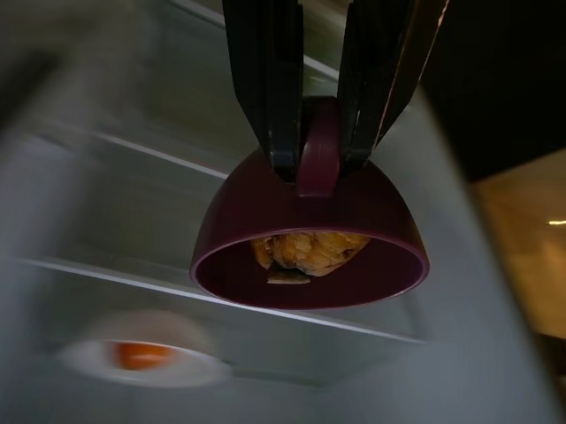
1. Need depth of the point at (316,163) from the camera. [millimetres] Number only.
84
2. camera to the point at (514,295) distance pls
[millimetres] Number only.
363
3. How much is the distance from the point at (320,100) to the point at (297,110) (millimetres)? Number only.
17
4. What's the z-distance of the point at (297,110) from the camera (millimetres)? Number only.
71
5. Tell me the distance from the viewpoint to the point at (309,212). [millimetres] Number only.
91
